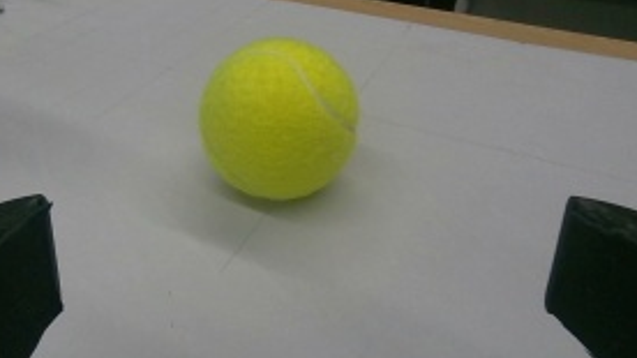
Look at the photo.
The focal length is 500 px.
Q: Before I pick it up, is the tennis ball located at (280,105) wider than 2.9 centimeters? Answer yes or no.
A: Yes
